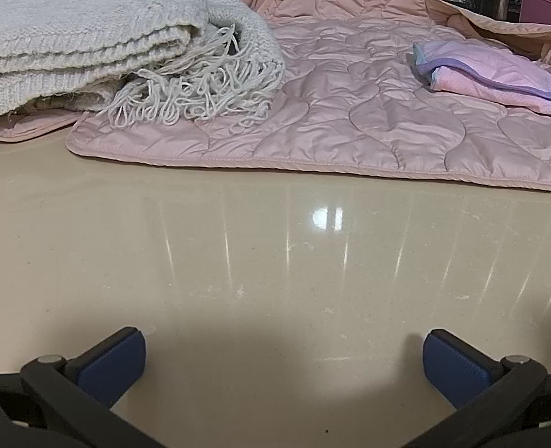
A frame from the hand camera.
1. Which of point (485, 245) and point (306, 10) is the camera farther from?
point (306, 10)
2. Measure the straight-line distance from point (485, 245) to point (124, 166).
0.221 m
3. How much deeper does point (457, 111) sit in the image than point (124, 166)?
0.054 m
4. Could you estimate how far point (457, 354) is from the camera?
0.114 m
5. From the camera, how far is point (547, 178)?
0.250 m
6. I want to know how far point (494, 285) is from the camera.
0.182 m
